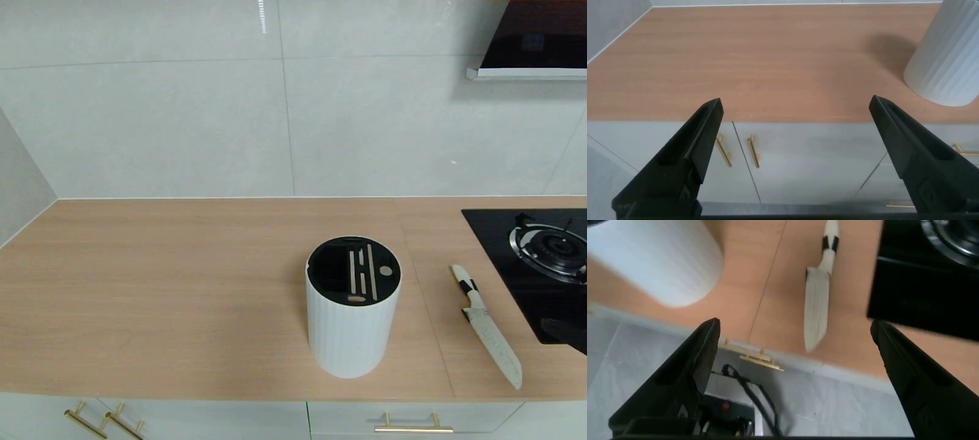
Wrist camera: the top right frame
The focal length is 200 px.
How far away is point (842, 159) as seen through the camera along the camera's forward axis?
1.987ft

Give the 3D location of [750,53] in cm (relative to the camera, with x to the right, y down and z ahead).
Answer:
(-9.4, -17.1, 58.1)

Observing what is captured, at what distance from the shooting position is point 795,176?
73.0 centimetres

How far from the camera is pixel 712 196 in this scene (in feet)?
3.237

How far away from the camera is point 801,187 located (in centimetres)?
84.0

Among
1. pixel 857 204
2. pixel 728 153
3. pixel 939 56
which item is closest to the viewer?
pixel 939 56

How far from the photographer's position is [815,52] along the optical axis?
58.6 cm

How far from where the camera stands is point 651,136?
19.13 inches

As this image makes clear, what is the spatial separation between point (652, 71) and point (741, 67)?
0.242m

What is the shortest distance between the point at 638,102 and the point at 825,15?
678mm

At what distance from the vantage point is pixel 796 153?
22.58 inches

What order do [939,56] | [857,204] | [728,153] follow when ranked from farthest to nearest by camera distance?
[857,204], [728,153], [939,56]

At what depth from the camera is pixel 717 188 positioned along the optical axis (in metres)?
0.871

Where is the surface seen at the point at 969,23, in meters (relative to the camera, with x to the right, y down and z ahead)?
(0.317, -0.150, 0.336)

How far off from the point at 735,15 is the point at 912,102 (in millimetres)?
664

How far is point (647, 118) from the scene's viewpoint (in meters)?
0.427

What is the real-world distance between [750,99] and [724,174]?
15.78 inches

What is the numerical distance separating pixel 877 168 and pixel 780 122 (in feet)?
1.400

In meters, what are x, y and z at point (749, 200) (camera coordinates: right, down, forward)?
(-0.182, 0.476, 1.056)

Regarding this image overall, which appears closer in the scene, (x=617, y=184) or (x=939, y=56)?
(x=939, y=56)

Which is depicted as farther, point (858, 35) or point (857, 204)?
point (857, 204)

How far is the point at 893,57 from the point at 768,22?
0.434m

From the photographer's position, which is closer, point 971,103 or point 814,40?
point 971,103
